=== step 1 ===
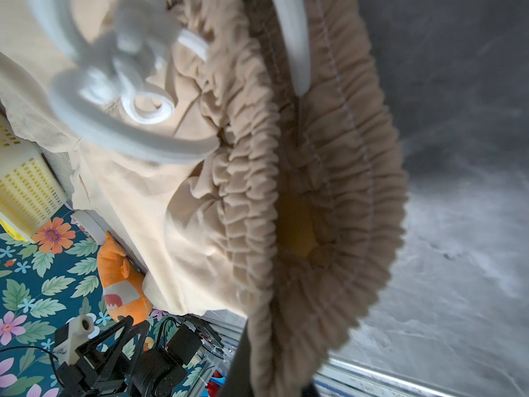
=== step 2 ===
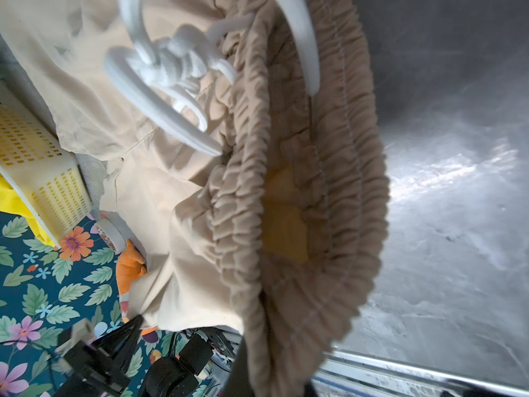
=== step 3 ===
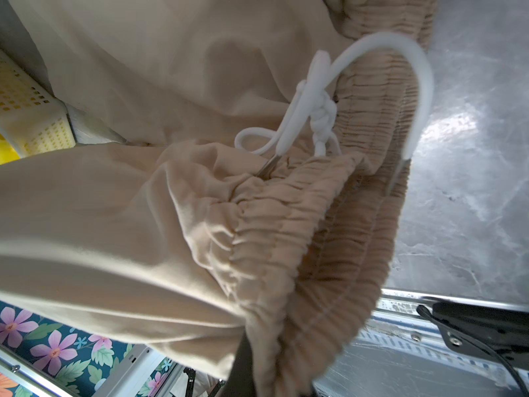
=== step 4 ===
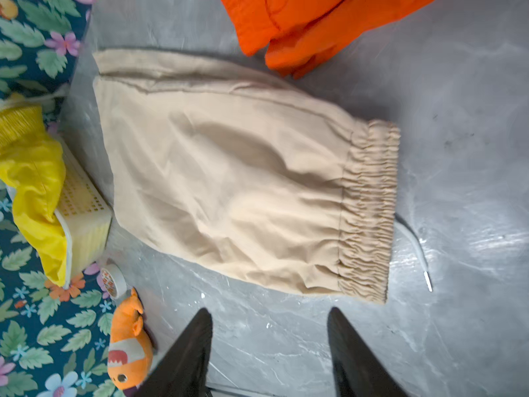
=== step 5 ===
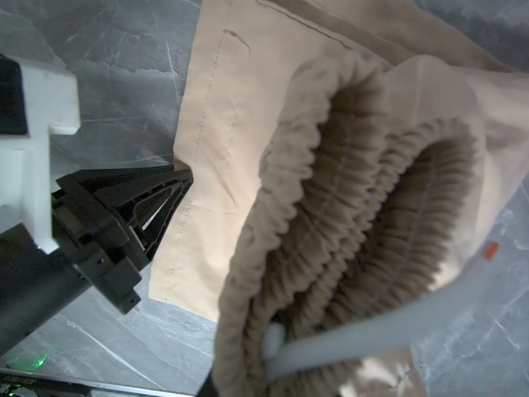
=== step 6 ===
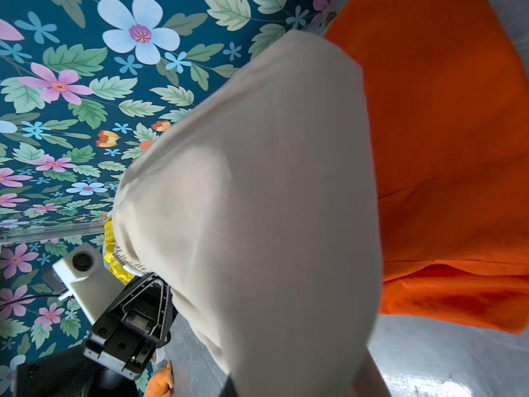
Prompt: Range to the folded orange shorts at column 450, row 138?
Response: 18.5 centimetres

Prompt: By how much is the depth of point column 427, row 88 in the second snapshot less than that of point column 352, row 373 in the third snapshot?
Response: 37.9 centimetres

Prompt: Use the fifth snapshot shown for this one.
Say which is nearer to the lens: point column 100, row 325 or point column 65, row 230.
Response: point column 65, row 230

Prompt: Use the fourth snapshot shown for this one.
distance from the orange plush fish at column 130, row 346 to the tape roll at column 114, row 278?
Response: 16.7 centimetres

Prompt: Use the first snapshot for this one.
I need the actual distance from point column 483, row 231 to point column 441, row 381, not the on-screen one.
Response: 12.4 centimetres

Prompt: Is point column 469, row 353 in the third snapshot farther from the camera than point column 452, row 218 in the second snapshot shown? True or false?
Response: true

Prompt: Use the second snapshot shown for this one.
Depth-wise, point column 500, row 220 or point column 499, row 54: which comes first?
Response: point column 499, row 54

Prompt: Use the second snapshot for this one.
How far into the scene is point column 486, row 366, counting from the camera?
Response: 14.9 centimetres

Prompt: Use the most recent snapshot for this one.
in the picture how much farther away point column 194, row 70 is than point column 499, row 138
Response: 18.5 centimetres

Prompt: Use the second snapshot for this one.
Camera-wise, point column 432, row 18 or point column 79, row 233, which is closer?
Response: point column 432, row 18

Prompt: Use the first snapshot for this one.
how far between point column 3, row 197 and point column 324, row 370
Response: 56.8 centimetres

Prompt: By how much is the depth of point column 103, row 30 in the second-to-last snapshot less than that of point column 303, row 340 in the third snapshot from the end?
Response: 14.0 centimetres

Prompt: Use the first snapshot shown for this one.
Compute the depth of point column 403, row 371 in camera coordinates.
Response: 16.2 centimetres

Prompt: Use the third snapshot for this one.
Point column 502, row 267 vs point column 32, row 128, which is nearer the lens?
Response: point column 502, row 267

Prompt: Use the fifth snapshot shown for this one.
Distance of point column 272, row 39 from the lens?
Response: 18.0 centimetres

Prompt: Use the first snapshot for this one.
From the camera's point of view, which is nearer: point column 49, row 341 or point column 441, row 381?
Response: point column 441, row 381

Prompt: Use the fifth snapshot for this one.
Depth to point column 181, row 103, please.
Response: 20.1 centimetres

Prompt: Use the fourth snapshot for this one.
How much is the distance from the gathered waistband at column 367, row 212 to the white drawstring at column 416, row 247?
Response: 7.5 centimetres

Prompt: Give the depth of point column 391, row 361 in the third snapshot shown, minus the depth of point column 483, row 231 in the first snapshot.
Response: 27.1 centimetres

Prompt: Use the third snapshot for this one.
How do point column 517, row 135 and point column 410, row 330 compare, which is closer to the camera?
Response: point column 517, row 135

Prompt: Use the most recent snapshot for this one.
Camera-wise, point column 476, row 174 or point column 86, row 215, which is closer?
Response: point column 476, row 174

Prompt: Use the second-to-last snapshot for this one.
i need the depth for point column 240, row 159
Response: 21.2 centimetres

